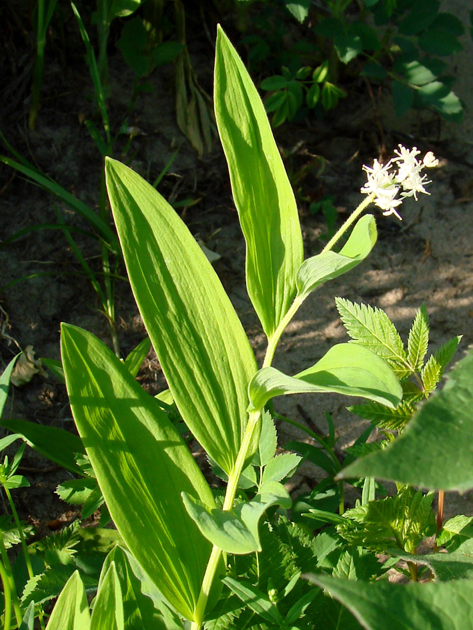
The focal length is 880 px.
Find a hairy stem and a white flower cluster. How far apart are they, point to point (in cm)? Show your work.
Hairy stem: pixel (227, 505), depth ≈ 30.0 cm
White flower cluster: pixel (397, 179), depth ≈ 29.2 cm
Offset across the image ≈ 12.5 cm
Depth offset = 30.0 − 29.2 = 0.8 cm
Straight-line distance = √(offset across the image² + depth offset²) = √(12.5² + 0.8²) = 12.5 cm
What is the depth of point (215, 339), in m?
0.31
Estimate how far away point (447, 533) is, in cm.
31.3
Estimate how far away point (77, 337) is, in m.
0.30
